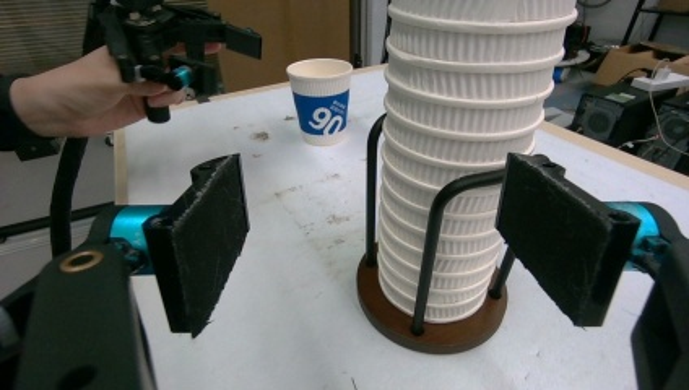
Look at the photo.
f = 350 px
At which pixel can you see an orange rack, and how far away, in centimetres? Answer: not in this picture
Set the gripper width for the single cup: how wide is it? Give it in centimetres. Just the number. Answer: 6.5
